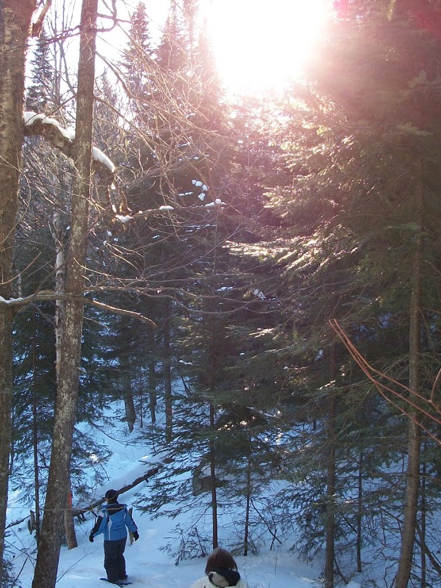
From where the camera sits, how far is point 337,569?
1030 cm

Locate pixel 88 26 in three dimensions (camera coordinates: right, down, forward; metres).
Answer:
(-1.52, -3.05, 6.50)

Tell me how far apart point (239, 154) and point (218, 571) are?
32.6 ft

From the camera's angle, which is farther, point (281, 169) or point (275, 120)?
point (281, 169)

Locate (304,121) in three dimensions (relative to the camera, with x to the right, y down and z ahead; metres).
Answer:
(0.86, -1.77, 5.97)

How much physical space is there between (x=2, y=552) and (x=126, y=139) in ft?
16.6

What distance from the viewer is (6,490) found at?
5761 millimetres

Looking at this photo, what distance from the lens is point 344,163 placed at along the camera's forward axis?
5804mm

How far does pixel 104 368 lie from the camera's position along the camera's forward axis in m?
16.6

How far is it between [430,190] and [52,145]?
435 centimetres

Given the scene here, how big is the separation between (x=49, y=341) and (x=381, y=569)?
9.82m

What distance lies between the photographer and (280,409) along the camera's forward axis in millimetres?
9851

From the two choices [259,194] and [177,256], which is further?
[177,256]

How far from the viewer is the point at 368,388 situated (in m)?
5.69

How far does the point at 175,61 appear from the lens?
8296mm

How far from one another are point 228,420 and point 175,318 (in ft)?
10.2

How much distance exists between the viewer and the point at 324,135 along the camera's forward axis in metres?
5.87

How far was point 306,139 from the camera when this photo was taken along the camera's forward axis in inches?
253

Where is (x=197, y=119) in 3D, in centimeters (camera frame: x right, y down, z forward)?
(-37, -270, 880)

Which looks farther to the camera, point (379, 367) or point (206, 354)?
point (206, 354)

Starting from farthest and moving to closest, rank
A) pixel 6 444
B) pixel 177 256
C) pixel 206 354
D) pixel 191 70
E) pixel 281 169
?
pixel 177 256 > pixel 206 354 > pixel 281 169 > pixel 191 70 > pixel 6 444

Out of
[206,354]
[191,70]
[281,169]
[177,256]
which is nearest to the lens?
[191,70]

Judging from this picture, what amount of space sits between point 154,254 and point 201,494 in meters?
7.28
